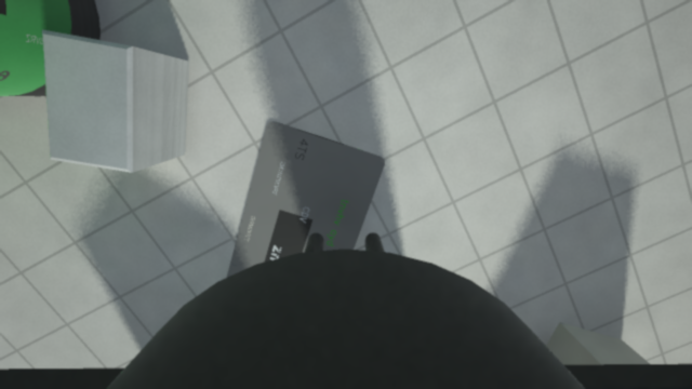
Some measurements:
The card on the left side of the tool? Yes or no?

yes

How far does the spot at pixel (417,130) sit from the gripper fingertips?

about 2.3 inches

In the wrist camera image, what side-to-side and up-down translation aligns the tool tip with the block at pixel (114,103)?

left 2.8 inches; up 2.2 inches

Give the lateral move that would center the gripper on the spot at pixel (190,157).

left 2.7 inches

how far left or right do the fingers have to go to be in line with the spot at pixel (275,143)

left 1.2 inches

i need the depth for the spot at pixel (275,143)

about 5.7 inches

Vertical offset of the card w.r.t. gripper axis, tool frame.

up 0.7 inches

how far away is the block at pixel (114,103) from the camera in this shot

about 4.0 inches

